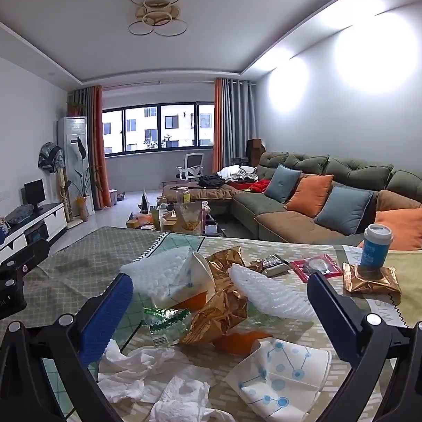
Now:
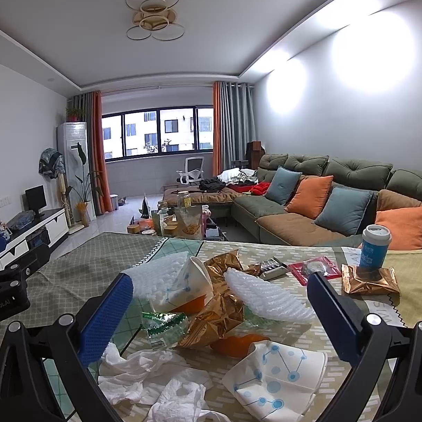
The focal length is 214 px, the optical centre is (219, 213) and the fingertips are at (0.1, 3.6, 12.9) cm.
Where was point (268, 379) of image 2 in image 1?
[273, 377]
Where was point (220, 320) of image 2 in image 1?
[223, 316]
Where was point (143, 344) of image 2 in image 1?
[144, 340]
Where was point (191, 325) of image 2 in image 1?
[194, 322]
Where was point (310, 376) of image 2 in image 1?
[315, 374]
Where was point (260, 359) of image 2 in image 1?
[265, 356]
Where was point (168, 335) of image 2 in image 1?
[170, 331]
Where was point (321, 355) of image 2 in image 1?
[325, 353]
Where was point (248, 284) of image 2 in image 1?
[252, 280]
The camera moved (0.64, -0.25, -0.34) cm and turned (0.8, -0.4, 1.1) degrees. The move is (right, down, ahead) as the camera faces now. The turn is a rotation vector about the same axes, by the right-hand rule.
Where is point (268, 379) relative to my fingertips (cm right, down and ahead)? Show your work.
Same point in image 1: (273, 377)
Lens distortion: too large to triangulate
Depth by eye ~ 13.0 cm
Right of the camera ~ 4.0 cm
Down from the camera ~ 13.3 cm
Offset = (right, down, depth) - fingertips = (4.0, 13.3, 13.0) - (0.1, 3.6, 12.9) = (3.9, 9.7, 0.1) cm
Between the fingers? no
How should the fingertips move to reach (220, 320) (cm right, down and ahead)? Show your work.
Same point in image 1: (223, 316)
Lens distortion: too large to triangulate
Depth by eye ~ 19.3 cm
Right of the camera ~ 0.2 cm
Down from the camera ~ 10.5 cm
Offset = (right, down, depth) - fingertips = (0.2, 10.5, 19.3) - (0.1, 3.6, 12.9) = (0.1, 6.9, 6.4) cm
Between the fingers? no
